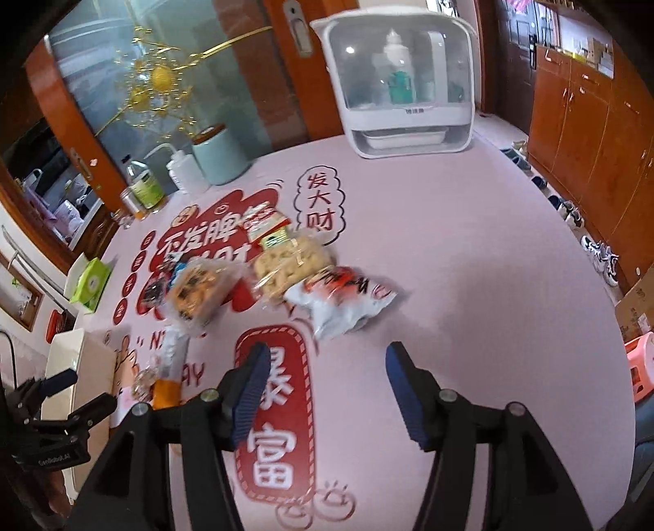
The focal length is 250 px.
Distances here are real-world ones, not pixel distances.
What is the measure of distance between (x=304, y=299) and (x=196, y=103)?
589mm

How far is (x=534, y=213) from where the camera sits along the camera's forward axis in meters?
0.28

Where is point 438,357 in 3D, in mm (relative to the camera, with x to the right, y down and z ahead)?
(110, 76, 224)

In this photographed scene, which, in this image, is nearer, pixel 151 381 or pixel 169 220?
pixel 151 381

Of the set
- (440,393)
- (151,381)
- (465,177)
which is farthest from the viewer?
(465,177)

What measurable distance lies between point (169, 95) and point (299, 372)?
0.69 metres

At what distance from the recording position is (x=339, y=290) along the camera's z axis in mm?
224

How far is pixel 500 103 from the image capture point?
5.990 feet

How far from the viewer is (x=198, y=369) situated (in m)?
0.28

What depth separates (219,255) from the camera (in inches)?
15.16

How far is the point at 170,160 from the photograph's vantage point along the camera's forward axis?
56.0 centimetres

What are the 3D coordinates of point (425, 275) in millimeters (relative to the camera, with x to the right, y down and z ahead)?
(115, -7, 278)

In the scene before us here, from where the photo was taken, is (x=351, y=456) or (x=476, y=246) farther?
(x=476, y=246)

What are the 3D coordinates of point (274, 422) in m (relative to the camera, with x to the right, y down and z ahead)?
(-0.055, 0.146, 0.223)

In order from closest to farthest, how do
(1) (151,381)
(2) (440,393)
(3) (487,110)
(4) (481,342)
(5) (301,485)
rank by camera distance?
(2) (440,393)
(5) (301,485)
(4) (481,342)
(1) (151,381)
(3) (487,110)

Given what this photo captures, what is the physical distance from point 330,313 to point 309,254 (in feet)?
0.33

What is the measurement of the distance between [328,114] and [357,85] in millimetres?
207

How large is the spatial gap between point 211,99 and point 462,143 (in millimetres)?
583

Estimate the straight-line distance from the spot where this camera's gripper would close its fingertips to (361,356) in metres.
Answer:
0.13

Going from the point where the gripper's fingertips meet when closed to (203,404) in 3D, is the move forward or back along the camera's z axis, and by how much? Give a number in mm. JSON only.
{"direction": "back", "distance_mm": 59}

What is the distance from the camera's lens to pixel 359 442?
0.20 metres

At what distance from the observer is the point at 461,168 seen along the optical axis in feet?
1.23

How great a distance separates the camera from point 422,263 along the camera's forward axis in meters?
0.29

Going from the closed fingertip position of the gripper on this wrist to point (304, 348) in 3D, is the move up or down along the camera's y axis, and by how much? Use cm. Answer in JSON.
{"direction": "down", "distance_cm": 3.6}

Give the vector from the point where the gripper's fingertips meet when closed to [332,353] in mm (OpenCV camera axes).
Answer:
(3, 39, 124)

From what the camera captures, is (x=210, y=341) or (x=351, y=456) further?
(x=210, y=341)

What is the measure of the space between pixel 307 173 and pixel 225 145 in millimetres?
206
